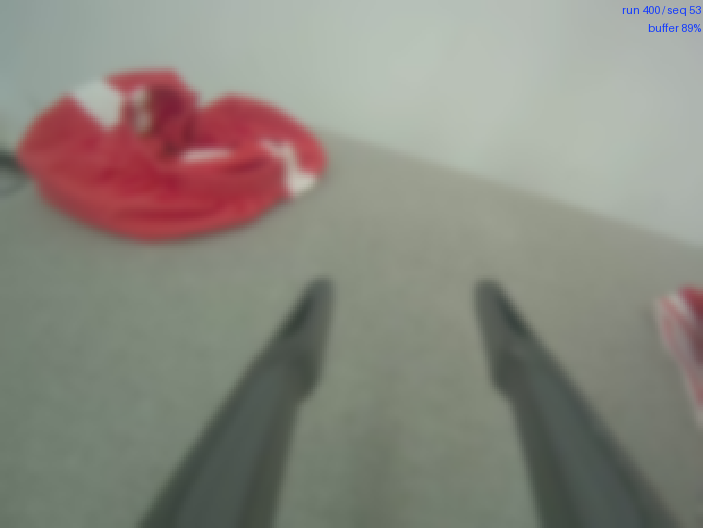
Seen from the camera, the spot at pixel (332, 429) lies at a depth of 0.167 m.
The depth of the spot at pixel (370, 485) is 0.153 m.
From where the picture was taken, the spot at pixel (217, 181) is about 0.255 m away.
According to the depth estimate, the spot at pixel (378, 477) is 0.156 m from the camera.
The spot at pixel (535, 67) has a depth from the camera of 0.527 m.
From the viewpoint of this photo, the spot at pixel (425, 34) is 0.538 m away.
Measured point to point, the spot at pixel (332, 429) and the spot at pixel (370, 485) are 0.030 m apart.
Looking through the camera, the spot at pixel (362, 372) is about 0.189 m away.
